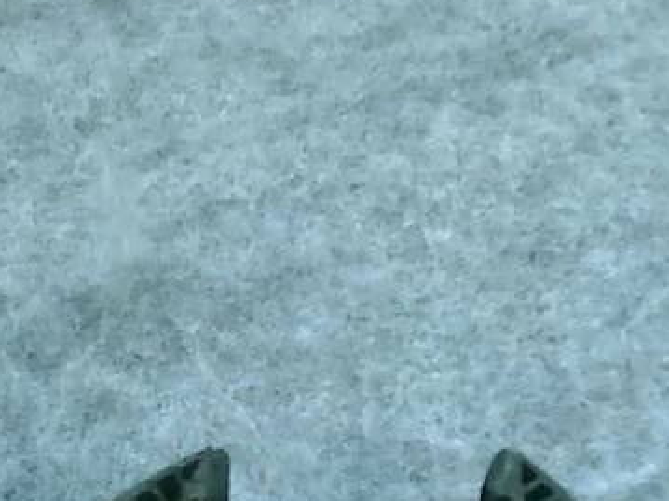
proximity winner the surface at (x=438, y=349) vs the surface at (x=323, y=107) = surface at (x=438, y=349)
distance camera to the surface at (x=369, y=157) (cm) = 18
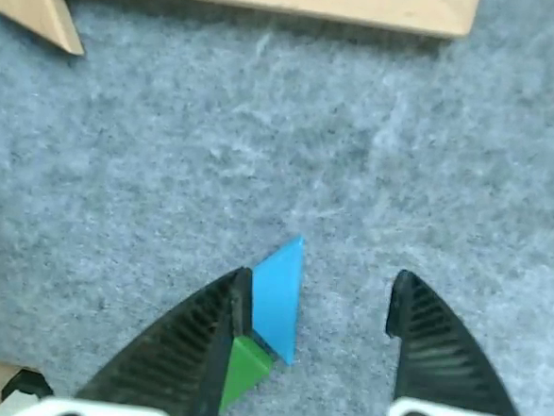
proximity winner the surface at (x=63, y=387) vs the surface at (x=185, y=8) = surface at (x=185, y=8)
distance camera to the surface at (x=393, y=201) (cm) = 13
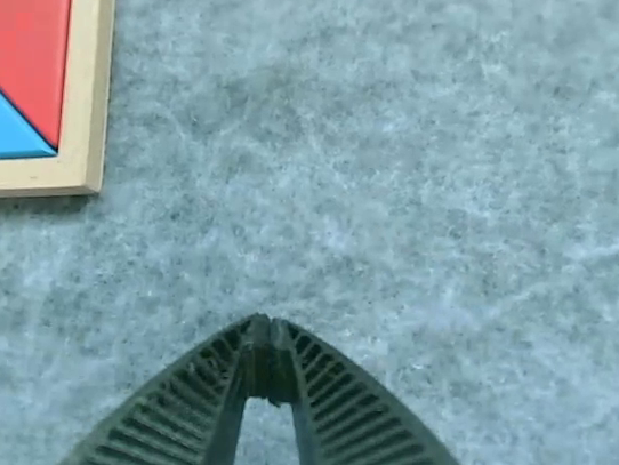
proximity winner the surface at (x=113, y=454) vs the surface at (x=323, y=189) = surface at (x=113, y=454)
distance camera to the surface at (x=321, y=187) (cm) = 14
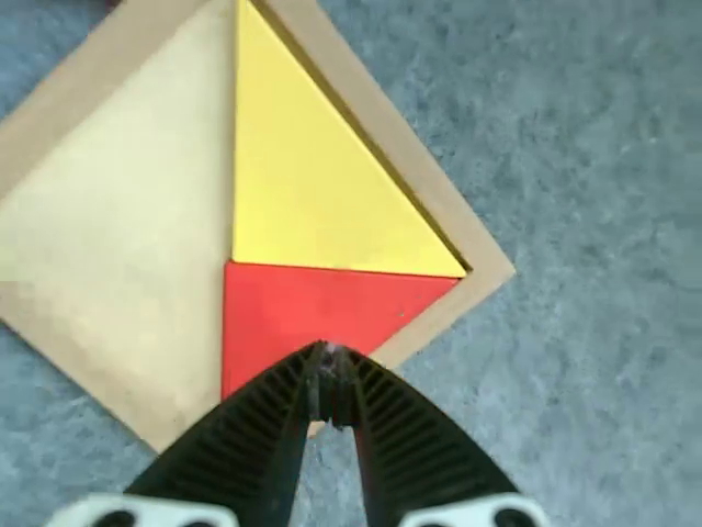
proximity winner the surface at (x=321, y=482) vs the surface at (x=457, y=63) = surface at (x=457, y=63)
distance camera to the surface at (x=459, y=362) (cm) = 16
